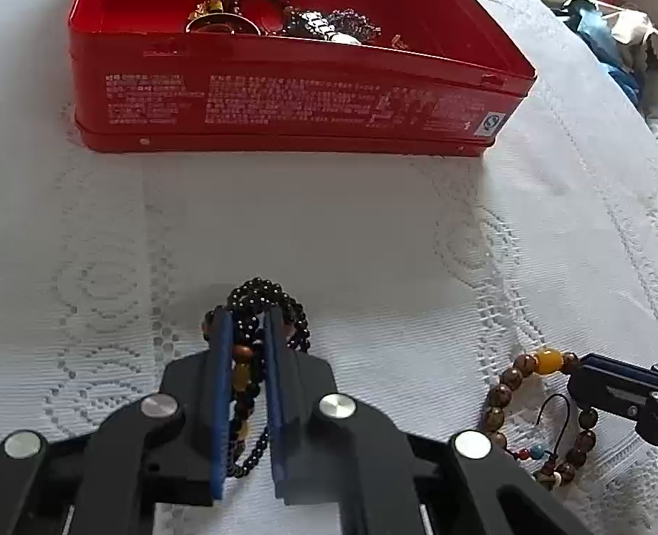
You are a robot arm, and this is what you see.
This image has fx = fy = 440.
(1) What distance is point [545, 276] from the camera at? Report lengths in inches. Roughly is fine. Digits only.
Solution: 9
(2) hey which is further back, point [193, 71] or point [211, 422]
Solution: point [193, 71]
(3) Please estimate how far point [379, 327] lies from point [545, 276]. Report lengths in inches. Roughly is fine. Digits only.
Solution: 5
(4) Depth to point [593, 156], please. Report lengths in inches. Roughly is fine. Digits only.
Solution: 13
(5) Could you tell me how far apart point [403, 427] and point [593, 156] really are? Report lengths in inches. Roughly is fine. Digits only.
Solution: 12
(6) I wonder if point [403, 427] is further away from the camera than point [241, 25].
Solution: no
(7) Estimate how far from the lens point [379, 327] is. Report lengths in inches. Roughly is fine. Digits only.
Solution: 7
